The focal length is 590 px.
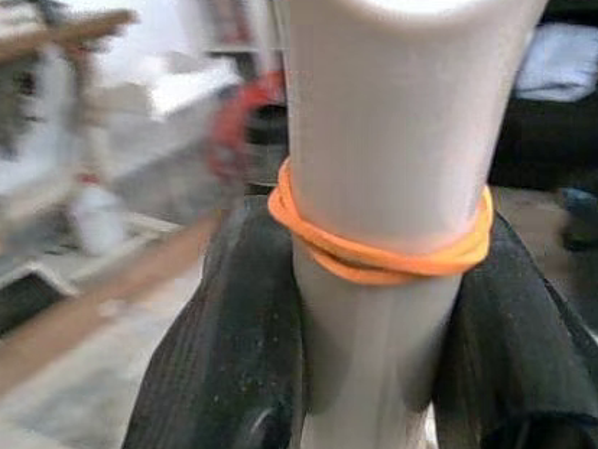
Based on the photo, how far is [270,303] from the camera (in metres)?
0.069

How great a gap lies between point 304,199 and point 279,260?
0.051ft

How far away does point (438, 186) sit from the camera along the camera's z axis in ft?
0.192

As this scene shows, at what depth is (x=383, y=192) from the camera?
5.8 centimetres

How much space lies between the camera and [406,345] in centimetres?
7.1

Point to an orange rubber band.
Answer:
(374, 254)

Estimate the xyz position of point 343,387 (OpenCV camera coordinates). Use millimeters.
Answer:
(6, 21, 78)

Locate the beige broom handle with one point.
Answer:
(393,145)

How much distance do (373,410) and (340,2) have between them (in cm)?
5.2

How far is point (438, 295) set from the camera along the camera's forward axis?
0.218 feet

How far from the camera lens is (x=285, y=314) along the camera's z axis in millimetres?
69

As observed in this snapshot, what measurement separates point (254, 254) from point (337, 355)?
0.053 ft

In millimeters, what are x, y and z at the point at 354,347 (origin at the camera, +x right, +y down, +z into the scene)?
(7, 15, 73)

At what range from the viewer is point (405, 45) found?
0.062m

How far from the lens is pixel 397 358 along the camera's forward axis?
0.238ft
